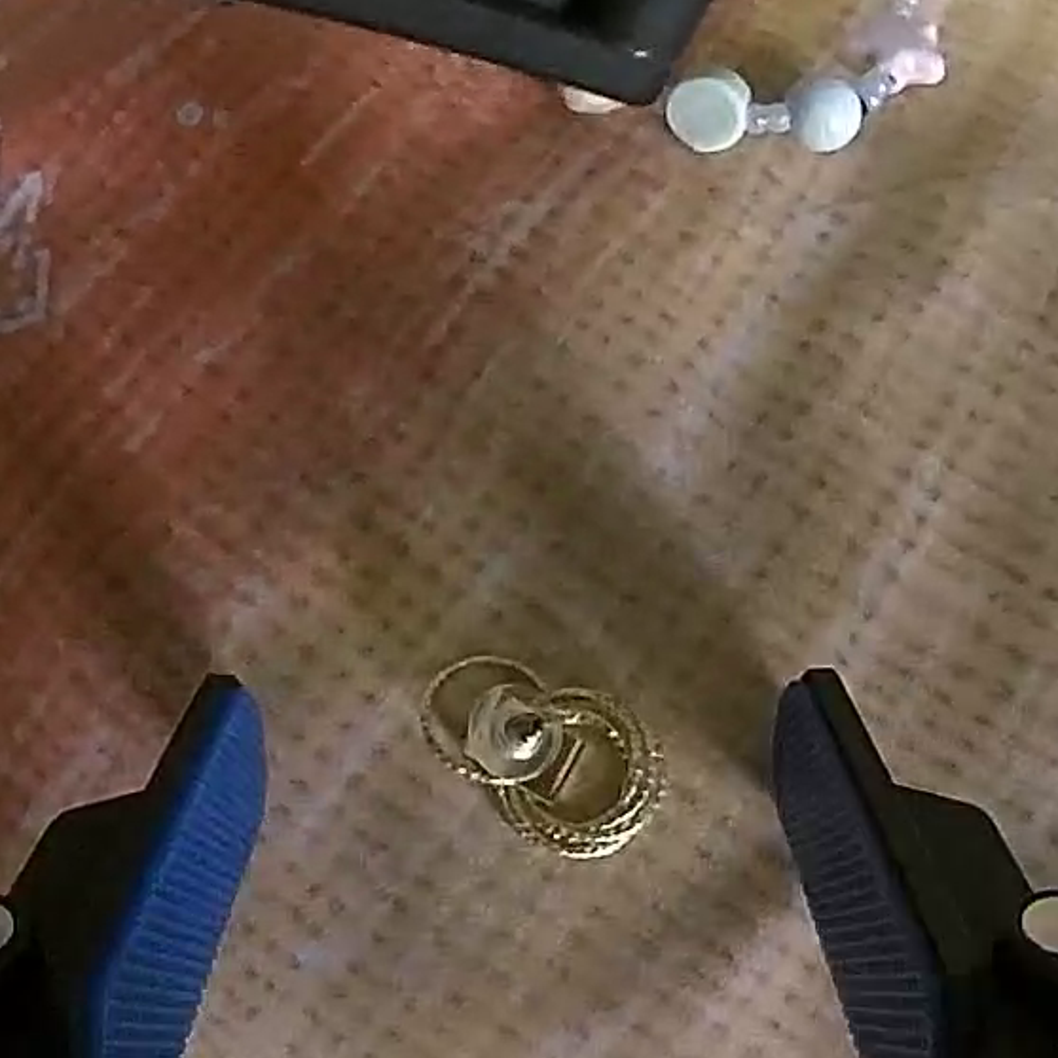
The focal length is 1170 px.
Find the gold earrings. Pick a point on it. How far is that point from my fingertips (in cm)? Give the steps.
Where the fingertips would meet: pixel (547, 750), depth ~ 12.9 cm
Gold earrings: pixel (543, 768), depth ~ 12.2 cm
Forward = object depth - fingertip depth = 12.2 - 12.9 = -0.7 cm
Right of the fingertips ~ -0.1 cm
Down from the fingertips ~ 0.0 cm
Distance = sqrt(forward**2 + right**2 + down**2) = sqrt((-0.7)**2 + (-0.1)**2 + 0.0**2) = 0.7 cm
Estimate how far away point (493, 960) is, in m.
0.115
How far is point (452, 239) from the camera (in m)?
0.150
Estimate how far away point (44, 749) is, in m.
0.128
